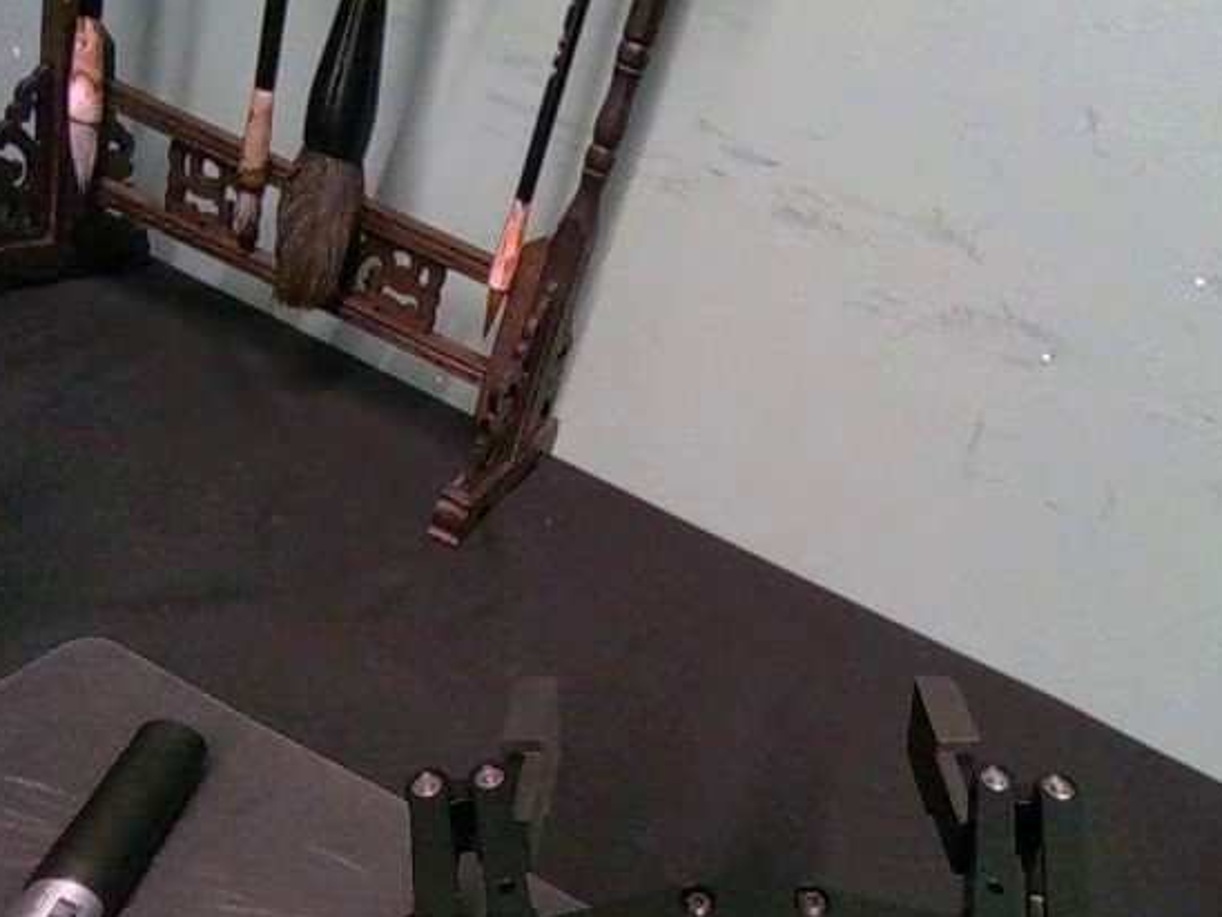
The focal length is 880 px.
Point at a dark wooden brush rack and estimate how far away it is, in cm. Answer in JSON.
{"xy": [556, 317], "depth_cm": 35.9}
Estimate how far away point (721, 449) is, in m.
0.42
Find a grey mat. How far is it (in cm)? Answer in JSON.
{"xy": [266, 831], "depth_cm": 23.3}
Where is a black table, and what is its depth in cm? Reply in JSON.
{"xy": [324, 518], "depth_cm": 34.9}
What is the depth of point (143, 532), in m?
0.31
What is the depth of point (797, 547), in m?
0.42
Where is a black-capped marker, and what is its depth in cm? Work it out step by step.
Pixel: (97, 848)
Edges: (67, 827), (141, 881)
Size in the image = √((141 - 67)² + (881 - 827)²) = 92 px
True size ≈ 2.1 cm
Depth = focal length · true size / size in the image = 880 · 2.1 / 92 = 20.1 cm
